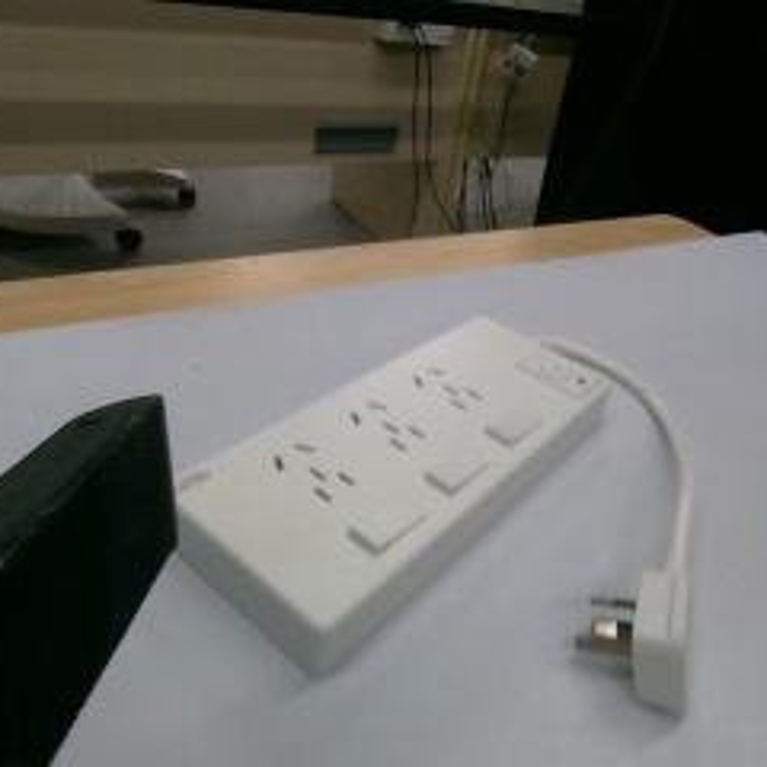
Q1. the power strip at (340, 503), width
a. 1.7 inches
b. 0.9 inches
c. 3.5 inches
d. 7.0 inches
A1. c

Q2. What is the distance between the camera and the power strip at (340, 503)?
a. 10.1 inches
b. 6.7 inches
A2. a

